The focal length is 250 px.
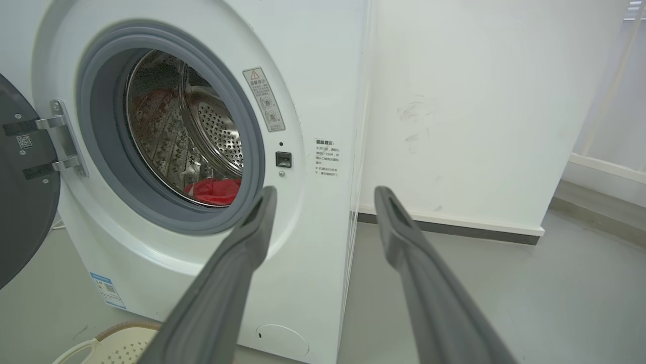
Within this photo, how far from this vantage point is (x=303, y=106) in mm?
290

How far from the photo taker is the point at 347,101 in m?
0.277

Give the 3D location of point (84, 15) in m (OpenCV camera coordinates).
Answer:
(-0.330, -0.227, 0.326)

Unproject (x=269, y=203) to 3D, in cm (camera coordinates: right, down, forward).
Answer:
(-2.0, 1.0, 9.8)

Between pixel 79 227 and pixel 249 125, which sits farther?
pixel 79 227

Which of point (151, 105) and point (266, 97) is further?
point (151, 105)

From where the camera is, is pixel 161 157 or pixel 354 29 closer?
pixel 354 29

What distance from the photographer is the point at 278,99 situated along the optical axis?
1.022 feet

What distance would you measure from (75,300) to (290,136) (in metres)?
0.815

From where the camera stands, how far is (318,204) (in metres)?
0.341

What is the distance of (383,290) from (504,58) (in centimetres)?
76.6

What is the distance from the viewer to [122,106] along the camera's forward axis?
46.6 cm

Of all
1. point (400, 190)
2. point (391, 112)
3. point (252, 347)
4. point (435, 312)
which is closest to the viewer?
point (435, 312)

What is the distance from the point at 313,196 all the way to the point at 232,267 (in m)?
0.267

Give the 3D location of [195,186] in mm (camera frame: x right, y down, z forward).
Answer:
(-323, 19, 636)

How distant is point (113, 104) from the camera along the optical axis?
441 millimetres

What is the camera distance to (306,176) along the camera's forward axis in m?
0.326

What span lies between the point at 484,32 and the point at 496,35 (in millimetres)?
35

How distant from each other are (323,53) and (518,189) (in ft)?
2.985

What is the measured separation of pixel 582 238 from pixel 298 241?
1.232m

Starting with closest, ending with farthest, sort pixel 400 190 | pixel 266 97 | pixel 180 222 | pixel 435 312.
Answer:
pixel 435 312
pixel 266 97
pixel 180 222
pixel 400 190

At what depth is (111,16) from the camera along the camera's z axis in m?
0.318

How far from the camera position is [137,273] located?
1.688 feet
